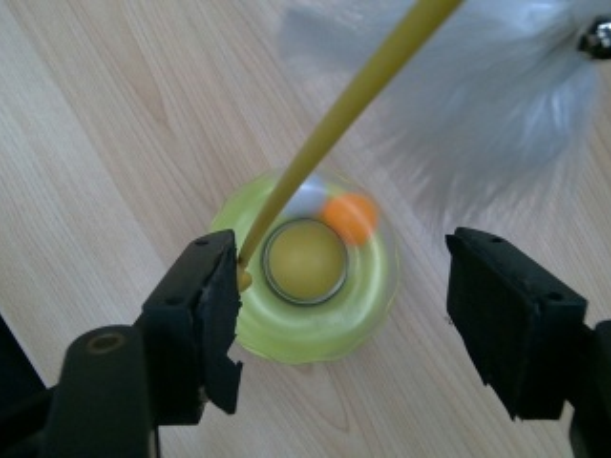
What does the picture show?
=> Two black gripper fingers are above a round green object with an orange ball in it, with a yellow stick and something white and fluffy nearby, on a pale wood-grain surface.
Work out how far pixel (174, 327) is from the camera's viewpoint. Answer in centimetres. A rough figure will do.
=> 7
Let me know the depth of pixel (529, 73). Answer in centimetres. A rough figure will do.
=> 25
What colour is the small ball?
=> The clearly visible small ball is orange.
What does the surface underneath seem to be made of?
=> It seems to be made of wood or a wood-look laminate.
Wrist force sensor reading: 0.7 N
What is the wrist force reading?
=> The wrist force reading is 0.7 N.
